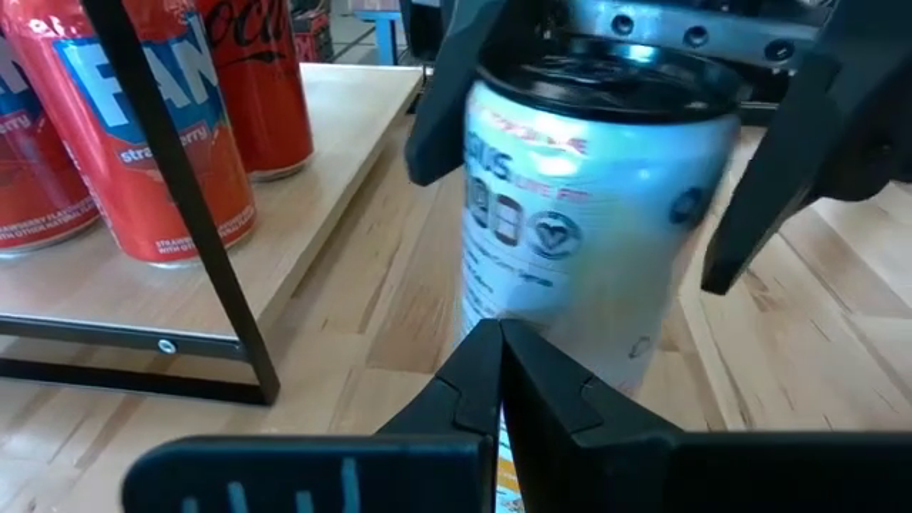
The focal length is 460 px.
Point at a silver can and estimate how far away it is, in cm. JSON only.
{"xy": [603, 126], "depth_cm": 8.4}
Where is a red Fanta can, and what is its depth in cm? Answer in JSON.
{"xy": [49, 211], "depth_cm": 22.5}
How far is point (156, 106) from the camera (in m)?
0.12
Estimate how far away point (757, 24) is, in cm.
11.3
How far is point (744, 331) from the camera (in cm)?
25.2
